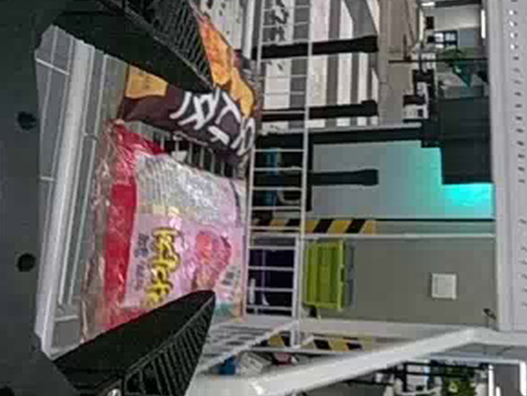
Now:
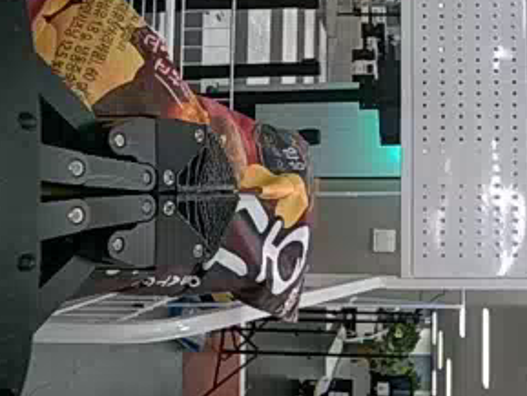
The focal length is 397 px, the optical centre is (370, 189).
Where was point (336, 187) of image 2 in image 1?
[394, 229]
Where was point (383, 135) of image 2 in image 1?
[445, 175]
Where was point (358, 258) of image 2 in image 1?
[416, 304]
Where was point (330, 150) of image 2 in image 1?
[388, 191]
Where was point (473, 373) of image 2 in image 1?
out of view
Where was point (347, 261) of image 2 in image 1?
[404, 308]
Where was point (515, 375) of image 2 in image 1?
out of view
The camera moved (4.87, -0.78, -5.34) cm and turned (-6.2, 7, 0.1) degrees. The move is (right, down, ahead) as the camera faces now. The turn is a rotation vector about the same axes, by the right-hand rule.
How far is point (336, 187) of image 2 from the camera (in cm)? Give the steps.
Match in image 1: (394, 229)
Lens distortion: small
Without the rotation = (394, 229) rotated by (6.2, -7, -0.1) degrees = (345, 186)
Disparity in x = 345 − 336 = 9 px, too small to triangulate
Depth by eye ≈ 228.6 cm
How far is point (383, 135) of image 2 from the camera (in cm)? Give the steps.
Match in image 1: (445, 175)
Lens distortion: small
Without the rotation = (445, 175) rotated by (6.2, -7, -0.1) degrees = (396, 132)
Disparity in x = 396 − 383 = 13 px
Pixels from centre = 396 − 370 = 26 px
Depth = (focal length × move right − pixels from centre × move ahead) ÷ disparity = (397 × 4.87 − 26 × (-5.34)) ÷ 13 = (1933.39 − (-138.84)) ÷ 13 = 2072.23 ÷ 13 = 159.4 cm
